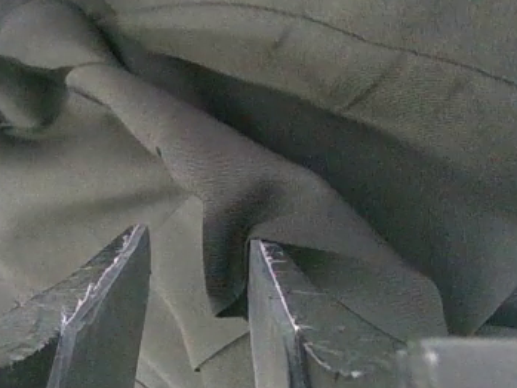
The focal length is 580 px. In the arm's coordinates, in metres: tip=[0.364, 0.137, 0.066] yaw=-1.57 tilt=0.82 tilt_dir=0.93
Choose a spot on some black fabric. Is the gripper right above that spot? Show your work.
Black fabric: at (394, 59)
Where the gripper would land: (208, 233)
Offset right in the picture ≈ 0.028 m
Offset up in the picture ≈ 0.044 m
Picture right, in the arm's axes = (cos(yaw), sin(yaw)) = (cos(-1.57), sin(-1.57)) = (0.001, -1.000)
Picture up, in the arm's axes = (-sin(yaw), cos(yaw)) = (1.000, 0.001)
Move = offset right × picture right + offset up × picture up = 0.028 × (0.001, -1.000) + 0.044 × (1.000, 0.001) = (0.044, -0.028) m
Target = tip + move = (0.364, 0.137) + (0.044, -0.028) = (0.408, 0.109) m
Distance to move = √(0.044² + (-0.028)²) = 0.052 m
Lined up (within 0.02 m)? 0.052 ≥ 0.02, so no
